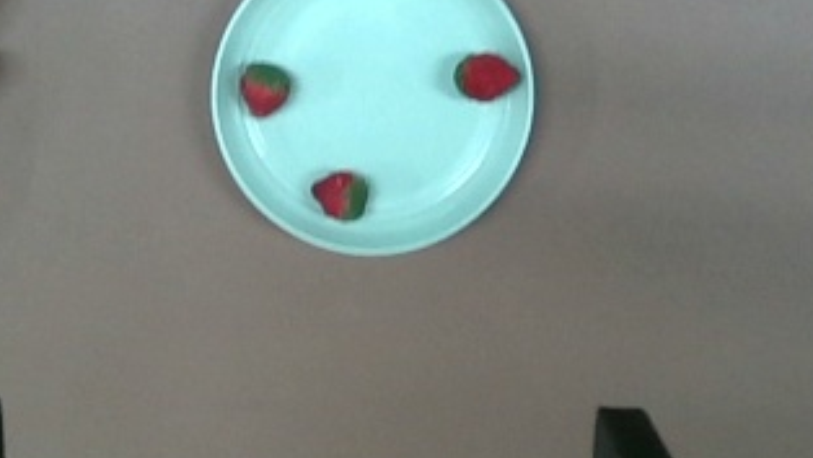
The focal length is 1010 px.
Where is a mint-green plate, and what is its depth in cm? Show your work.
Pixel: (368, 21)
Endpoints: (213, 95), (534, 95)
Span in the image = 534 - 213 = 321 px
True span: about 19.9 cm
Distance from the camera = focal length * true span / span in the image = 1010 * 19.9 / 321 = 62.6 cm
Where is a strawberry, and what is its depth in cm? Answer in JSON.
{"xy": [485, 76], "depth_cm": 61.4}
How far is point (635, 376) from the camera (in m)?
0.674
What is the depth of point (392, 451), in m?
0.681
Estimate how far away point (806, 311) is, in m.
0.669
